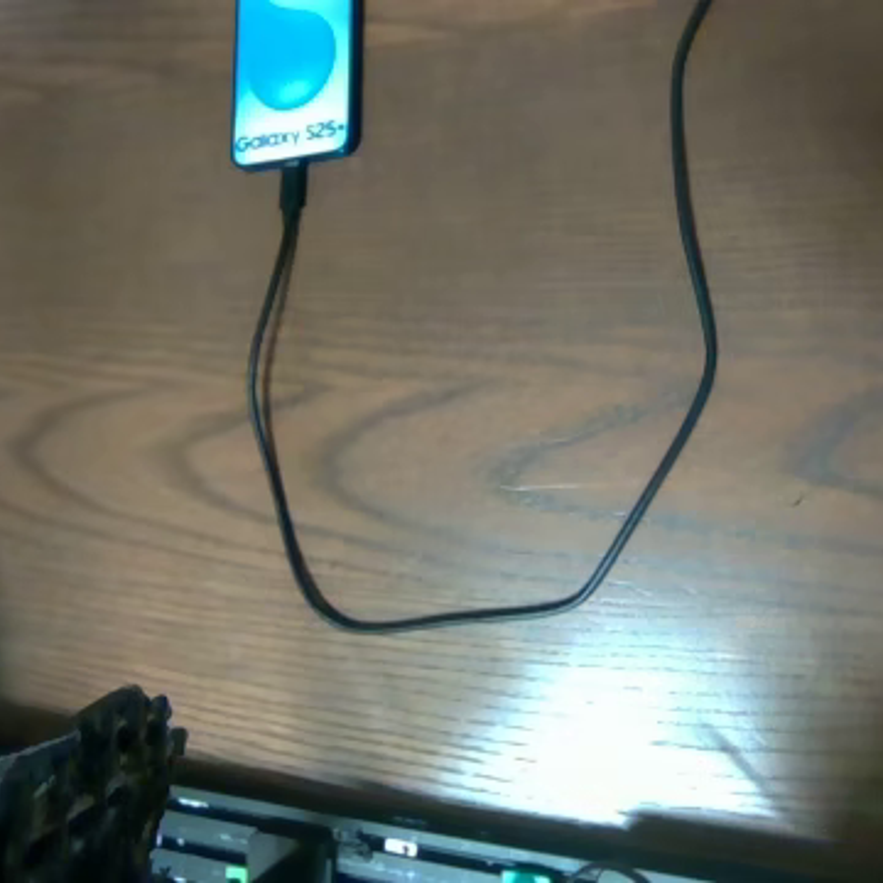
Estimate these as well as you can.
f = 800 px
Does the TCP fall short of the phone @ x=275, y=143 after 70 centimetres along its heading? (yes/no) no
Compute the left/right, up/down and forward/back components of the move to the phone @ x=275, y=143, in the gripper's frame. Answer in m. left 0.137, up 0.039, forward 0.370
